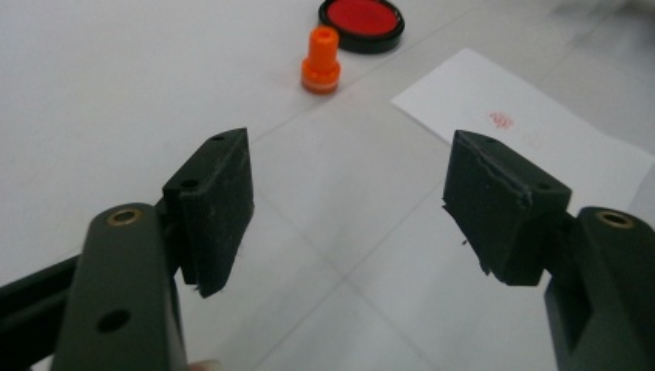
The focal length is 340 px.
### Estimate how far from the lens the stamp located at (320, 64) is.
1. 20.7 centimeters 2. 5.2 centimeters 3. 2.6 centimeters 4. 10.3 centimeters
1

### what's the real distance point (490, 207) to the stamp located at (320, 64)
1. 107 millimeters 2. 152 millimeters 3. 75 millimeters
2

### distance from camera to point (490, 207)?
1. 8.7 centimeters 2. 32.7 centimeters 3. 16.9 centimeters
1

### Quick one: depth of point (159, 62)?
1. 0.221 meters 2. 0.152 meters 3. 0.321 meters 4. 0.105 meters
1

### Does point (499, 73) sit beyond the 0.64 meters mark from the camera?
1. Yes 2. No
2

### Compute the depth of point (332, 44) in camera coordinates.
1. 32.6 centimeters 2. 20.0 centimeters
2

